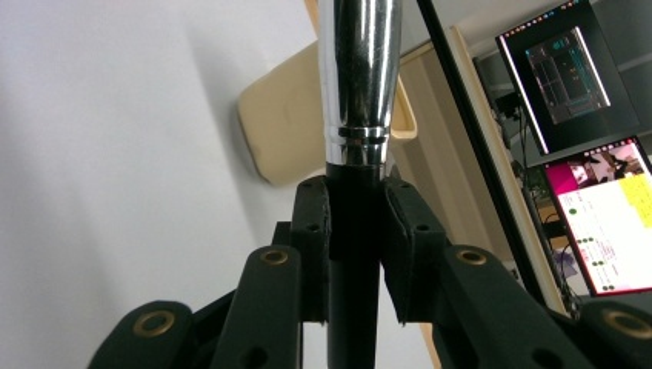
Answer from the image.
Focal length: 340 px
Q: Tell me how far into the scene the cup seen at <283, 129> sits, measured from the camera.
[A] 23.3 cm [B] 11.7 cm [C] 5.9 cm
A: A
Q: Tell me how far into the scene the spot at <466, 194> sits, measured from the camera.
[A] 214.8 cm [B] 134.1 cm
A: B
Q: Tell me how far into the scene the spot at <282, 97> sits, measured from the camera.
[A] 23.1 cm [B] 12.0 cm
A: A
